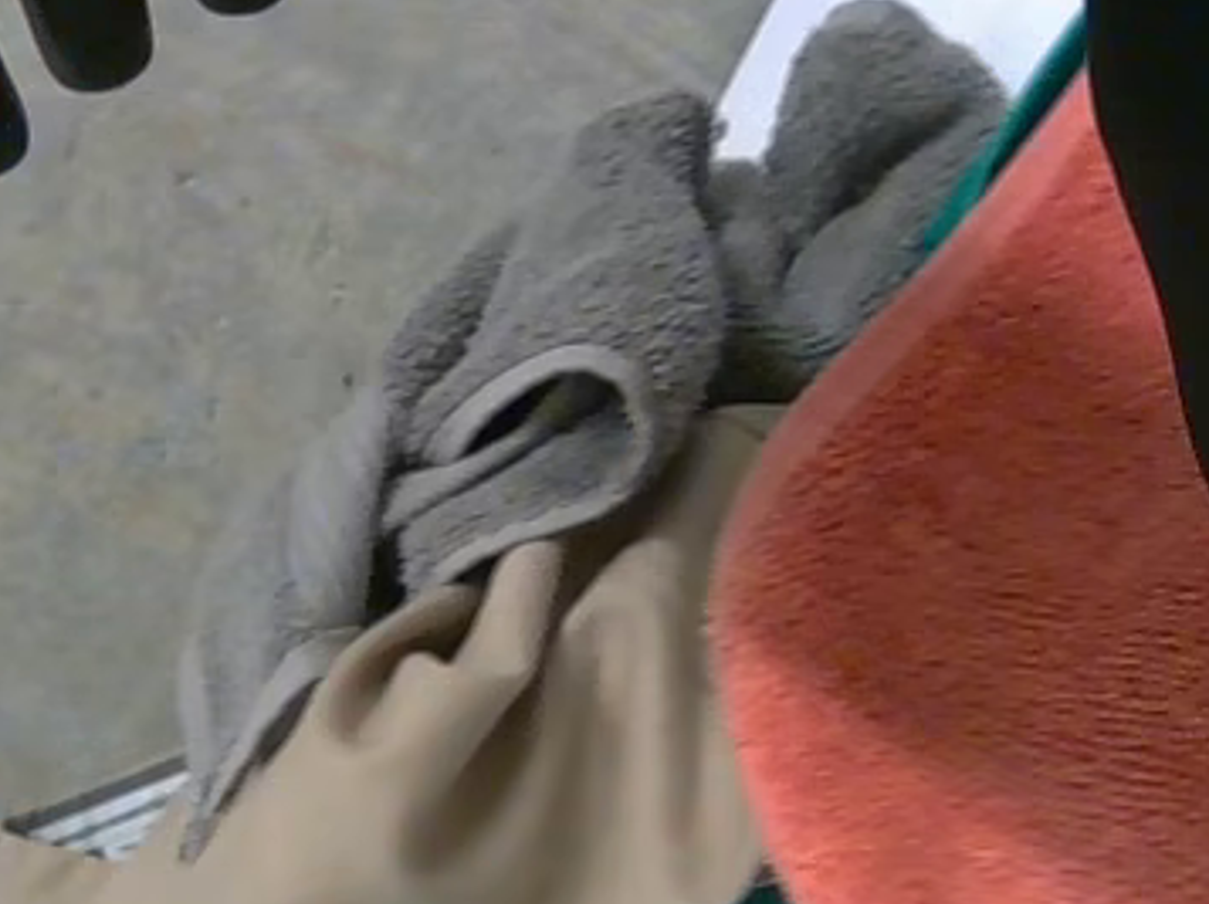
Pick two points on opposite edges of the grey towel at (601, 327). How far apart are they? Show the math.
Real size ≈ 26.4 cm
Edge pixels: (187, 644), (965, 50)
Size in the image = √((965 - 187)² + (644 - 50)²) = 979 px
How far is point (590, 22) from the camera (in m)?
0.637
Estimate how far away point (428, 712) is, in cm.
24.6
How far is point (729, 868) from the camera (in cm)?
23.4
